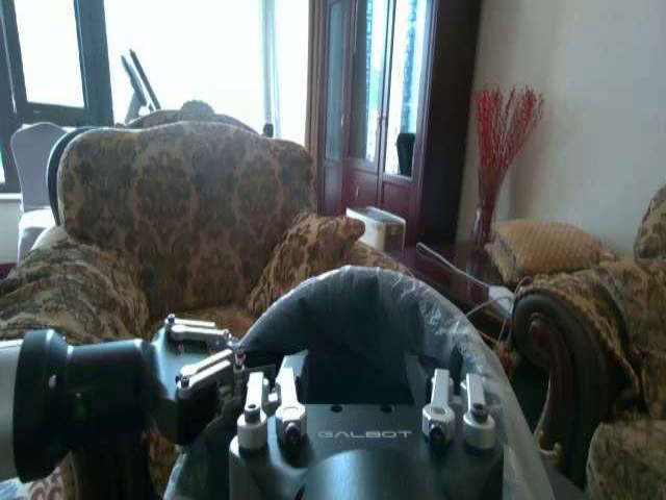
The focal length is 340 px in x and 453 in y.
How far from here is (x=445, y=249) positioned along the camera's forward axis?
2173 millimetres

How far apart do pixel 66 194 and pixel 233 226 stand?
57.5 centimetres

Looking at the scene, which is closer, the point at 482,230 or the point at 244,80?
the point at 482,230

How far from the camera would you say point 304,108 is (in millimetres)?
3566

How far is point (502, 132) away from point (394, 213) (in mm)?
847

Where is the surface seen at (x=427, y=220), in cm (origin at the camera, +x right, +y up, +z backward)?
(65.8, 18.9, -243.7)

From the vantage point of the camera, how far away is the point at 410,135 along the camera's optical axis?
8.031ft

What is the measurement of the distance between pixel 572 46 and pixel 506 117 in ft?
1.362

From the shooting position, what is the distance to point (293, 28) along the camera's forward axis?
3.411 metres

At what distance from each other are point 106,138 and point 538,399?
1731 mm

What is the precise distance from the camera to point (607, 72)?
5.691 ft

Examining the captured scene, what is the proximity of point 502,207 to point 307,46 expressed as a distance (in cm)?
224.8

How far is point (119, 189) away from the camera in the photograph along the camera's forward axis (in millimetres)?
1235

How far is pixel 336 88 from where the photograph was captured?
3284 mm

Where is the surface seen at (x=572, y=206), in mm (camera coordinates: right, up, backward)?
(1339, 205, -1896)

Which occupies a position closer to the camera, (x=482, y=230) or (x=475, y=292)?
(x=475, y=292)

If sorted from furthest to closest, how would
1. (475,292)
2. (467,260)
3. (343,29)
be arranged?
(343,29), (467,260), (475,292)

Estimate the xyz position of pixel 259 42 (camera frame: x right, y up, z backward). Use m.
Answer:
(-0.763, 1.599, -3.383)

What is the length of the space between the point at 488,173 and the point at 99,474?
2.158m

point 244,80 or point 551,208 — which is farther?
point 244,80

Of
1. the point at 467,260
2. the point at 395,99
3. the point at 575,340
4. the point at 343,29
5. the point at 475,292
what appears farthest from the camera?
the point at 343,29

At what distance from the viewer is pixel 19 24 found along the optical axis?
2588 mm

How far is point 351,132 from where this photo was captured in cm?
313.4
